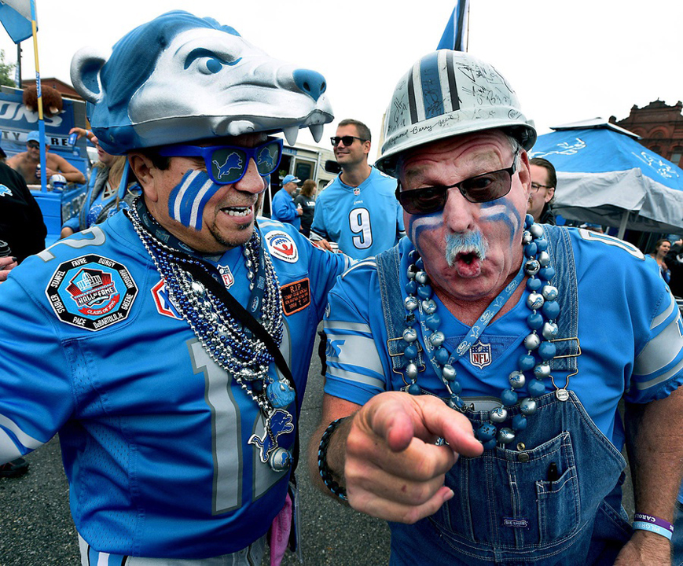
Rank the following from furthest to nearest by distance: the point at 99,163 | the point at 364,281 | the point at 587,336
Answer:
the point at 99,163 > the point at 364,281 > the point at 587,336

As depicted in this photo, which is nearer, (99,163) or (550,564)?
(550,564)

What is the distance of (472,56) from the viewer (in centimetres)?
120

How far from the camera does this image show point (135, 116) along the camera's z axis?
47.4 inches

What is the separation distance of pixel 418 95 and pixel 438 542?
135 cm

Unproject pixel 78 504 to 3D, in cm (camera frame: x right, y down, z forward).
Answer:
(-79, 66, 125)

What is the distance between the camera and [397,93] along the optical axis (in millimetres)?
1243

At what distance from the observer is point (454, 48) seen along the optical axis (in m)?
1.72

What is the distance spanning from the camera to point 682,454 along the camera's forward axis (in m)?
1.28

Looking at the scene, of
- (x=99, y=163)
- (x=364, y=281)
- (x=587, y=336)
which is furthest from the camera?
(x=99, y=163)

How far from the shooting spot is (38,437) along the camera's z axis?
41.0 inches

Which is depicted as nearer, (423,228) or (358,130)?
(423,228)

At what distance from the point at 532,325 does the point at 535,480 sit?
16.8 inches

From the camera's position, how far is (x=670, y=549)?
4.27 ft

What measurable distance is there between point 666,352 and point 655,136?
33439 millimetres

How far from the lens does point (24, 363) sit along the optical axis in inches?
40.0

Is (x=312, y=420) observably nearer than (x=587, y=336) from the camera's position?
No

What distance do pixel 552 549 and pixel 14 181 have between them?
395 centimetres

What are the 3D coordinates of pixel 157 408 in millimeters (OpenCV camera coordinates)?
(-503, 343, 1140)

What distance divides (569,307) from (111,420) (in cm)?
132

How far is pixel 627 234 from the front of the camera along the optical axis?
513 inches

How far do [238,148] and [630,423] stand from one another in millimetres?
1575

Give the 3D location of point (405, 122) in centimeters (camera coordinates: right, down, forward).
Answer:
(18, -45, 118)
